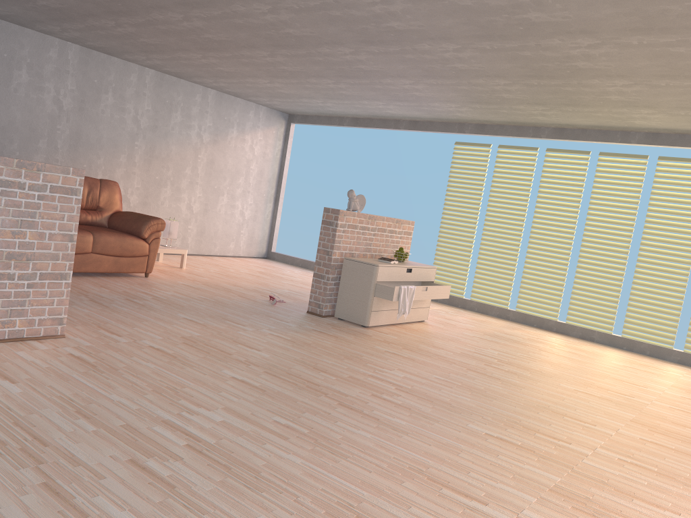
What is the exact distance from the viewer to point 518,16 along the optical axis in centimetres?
383

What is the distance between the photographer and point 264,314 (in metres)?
5.49

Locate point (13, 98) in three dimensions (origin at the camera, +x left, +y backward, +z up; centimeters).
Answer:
(369, -666, 178)

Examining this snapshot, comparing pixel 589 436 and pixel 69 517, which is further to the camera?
pixel 589 436

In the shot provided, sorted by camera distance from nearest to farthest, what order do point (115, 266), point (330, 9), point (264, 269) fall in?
point (330, 9), point (115, 266), point (264, 269)

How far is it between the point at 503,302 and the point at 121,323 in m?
5.01

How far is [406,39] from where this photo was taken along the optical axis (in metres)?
4.73

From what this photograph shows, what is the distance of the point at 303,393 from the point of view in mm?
3427

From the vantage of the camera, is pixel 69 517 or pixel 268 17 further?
pixel 268 17

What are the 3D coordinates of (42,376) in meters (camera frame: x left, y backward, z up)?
(1.53, -3.03, -0.59)

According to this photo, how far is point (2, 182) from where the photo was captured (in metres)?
3.30

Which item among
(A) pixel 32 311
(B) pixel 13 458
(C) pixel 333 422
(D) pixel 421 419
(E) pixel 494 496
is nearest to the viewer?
(B) pixel 13 458

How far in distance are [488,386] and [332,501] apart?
227 cm

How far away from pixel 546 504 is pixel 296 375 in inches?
68.0

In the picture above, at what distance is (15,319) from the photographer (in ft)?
11.4

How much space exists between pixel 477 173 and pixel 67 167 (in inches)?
223

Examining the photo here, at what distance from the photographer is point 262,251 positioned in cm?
1016

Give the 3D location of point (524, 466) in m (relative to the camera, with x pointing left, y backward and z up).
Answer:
(-0.86, -2.88, -1.00)

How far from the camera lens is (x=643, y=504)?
2.67 metres

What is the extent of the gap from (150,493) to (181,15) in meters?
4.24

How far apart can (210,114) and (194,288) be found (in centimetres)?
355

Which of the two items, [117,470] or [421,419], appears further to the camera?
[421,419]

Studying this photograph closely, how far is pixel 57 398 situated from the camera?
2.78m
